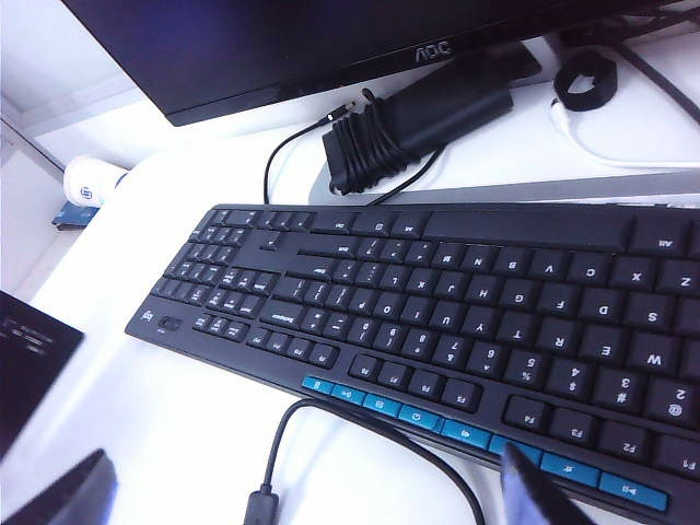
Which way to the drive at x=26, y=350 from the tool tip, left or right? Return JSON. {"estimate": "left"}
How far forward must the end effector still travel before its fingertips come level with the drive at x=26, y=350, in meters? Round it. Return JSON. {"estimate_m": 0.22}
